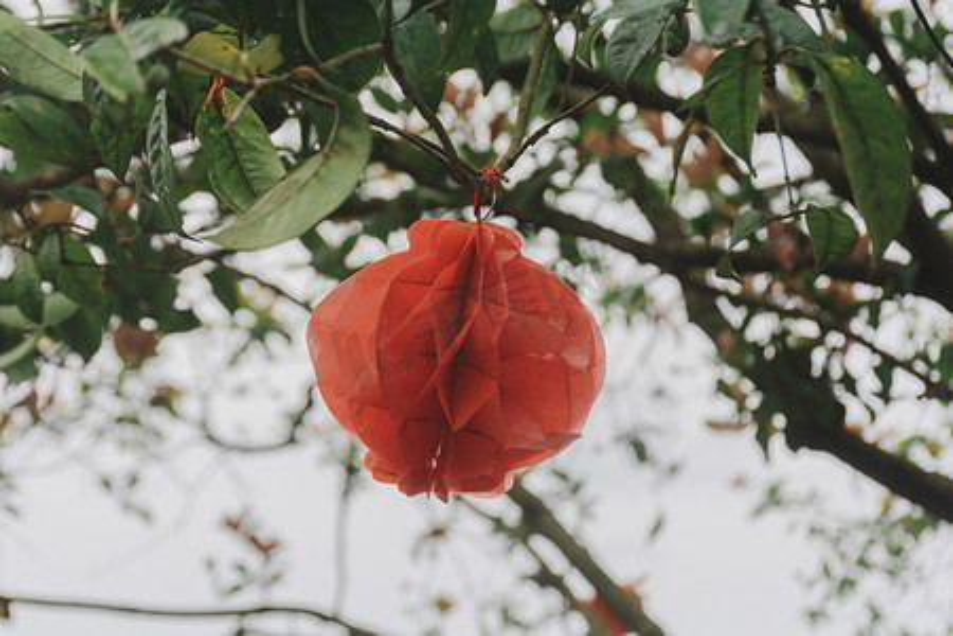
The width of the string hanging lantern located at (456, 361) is 18cm.
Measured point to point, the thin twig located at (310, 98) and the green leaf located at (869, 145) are 29cm apart.
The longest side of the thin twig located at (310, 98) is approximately 17cm.
